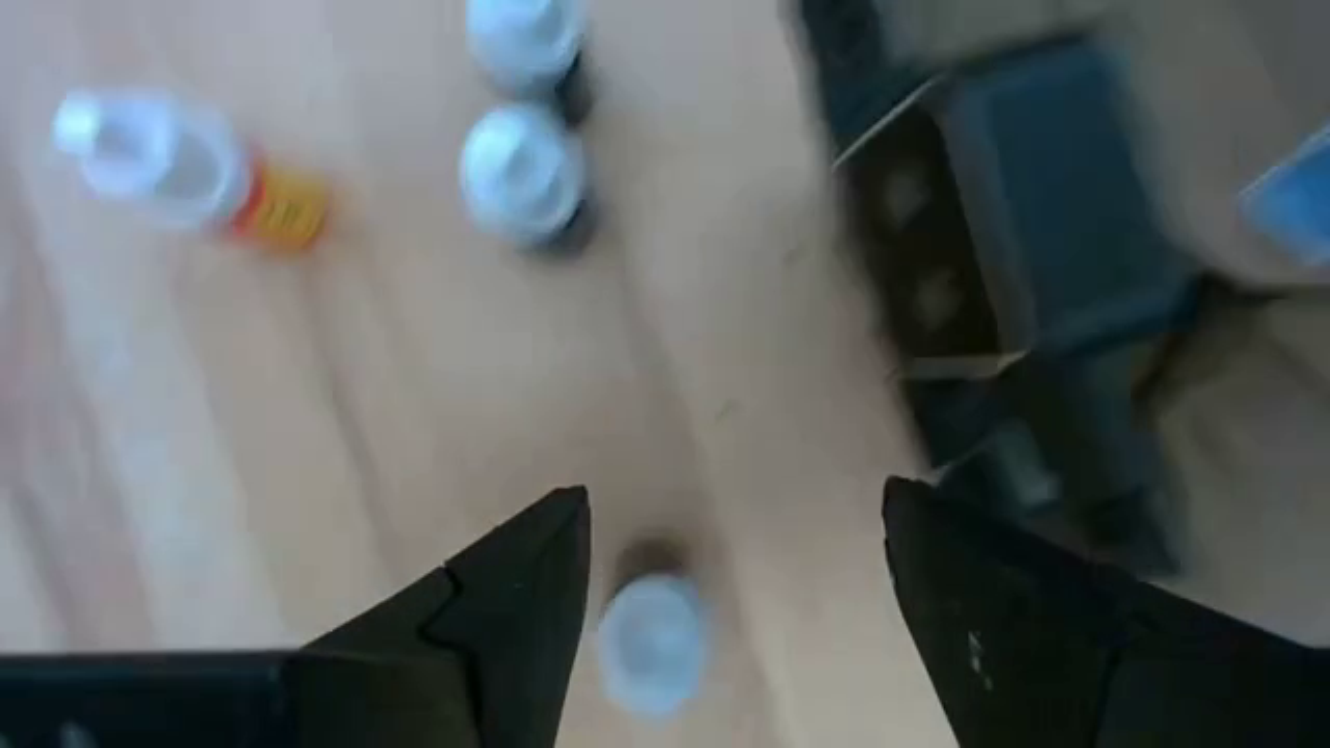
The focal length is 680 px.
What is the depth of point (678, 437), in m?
0.14
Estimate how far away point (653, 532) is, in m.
0.14
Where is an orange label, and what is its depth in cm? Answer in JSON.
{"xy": [285, 208], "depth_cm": 12.3}
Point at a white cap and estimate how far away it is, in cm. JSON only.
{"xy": [655, 636], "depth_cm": 9.9}
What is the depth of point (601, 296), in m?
0.14
